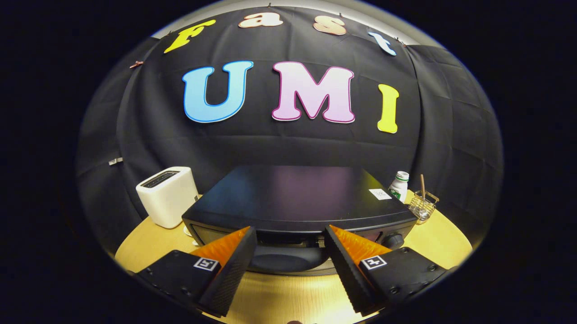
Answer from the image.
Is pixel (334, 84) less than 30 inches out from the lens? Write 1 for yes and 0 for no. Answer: 1
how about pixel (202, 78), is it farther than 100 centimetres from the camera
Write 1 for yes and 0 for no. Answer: 0
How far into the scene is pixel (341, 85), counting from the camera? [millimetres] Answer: 535 millimetres
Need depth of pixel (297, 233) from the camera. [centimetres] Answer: 14.1 centimetres
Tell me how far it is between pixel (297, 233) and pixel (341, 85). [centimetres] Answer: 67.1 centimetres
